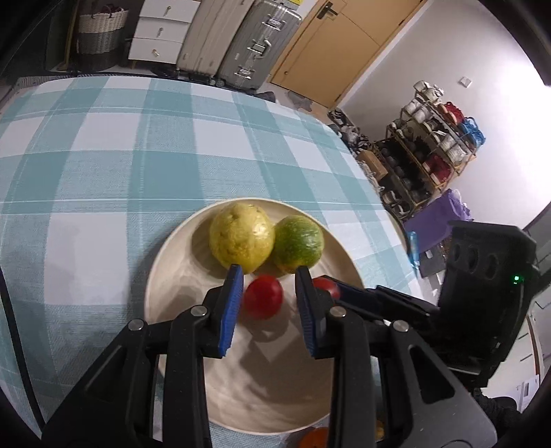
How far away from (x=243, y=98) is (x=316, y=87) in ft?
7.794

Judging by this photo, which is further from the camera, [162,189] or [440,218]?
[440,218]

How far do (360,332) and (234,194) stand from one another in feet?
0.685

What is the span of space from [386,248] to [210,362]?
0.358 m

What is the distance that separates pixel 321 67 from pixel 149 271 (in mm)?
2659

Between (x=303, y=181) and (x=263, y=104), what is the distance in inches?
8.95

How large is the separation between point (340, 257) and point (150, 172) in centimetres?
24.1

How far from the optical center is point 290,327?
0.182 meters

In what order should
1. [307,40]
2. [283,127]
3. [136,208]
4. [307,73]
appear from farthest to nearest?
1. [307,73]
2. [307,40]
3. [283,127]
4. [136,208]

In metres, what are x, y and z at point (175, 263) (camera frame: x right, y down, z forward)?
(-0.077, 0.038, 0.157)

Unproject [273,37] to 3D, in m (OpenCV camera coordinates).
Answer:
(0.022, -1.344, 1.161)

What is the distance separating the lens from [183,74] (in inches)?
49.67

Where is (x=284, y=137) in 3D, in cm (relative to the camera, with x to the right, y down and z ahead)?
(2.7, -14.8, 37.8)

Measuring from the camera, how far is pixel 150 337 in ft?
0.204

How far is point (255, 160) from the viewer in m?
0.297

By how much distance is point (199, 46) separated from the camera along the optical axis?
1094mm

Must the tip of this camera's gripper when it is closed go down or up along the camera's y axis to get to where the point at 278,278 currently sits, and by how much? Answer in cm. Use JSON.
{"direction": "down", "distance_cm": 2.7}

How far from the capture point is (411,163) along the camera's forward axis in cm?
161.5

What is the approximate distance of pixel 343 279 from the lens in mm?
238

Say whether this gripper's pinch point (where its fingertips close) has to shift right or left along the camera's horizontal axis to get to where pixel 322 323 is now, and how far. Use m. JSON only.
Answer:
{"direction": "right", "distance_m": 0.020}

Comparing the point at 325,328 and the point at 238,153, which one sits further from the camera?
the point at 238,153

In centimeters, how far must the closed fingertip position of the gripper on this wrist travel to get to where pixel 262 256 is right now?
4.1

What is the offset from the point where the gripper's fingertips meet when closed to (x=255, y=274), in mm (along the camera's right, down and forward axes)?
(-14, 20, 66)

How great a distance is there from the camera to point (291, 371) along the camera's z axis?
155 millimetres

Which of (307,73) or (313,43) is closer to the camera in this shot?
(313,43)

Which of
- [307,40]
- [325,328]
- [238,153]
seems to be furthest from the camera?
[307,40]

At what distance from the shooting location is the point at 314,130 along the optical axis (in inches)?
18.85
